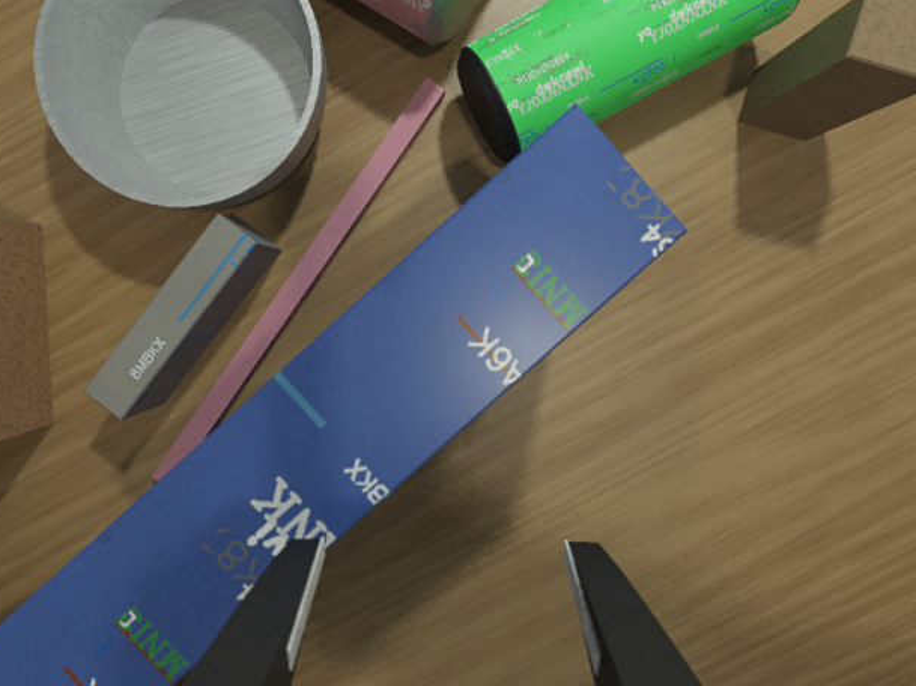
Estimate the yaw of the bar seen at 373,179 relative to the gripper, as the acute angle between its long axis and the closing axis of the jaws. Approximately 55°.
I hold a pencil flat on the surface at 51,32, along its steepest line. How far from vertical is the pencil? Approximately 2°.
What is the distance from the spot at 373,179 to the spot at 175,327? Approximately 108 mm.
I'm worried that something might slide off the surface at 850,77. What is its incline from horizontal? Approximately 90°.
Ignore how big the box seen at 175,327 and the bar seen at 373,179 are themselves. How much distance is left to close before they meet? Approximately 11 mm.
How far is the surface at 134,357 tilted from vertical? Approximately 90°.
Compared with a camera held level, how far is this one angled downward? Approximately 85°.
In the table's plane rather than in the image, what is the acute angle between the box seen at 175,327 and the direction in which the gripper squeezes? Approximately 52°.
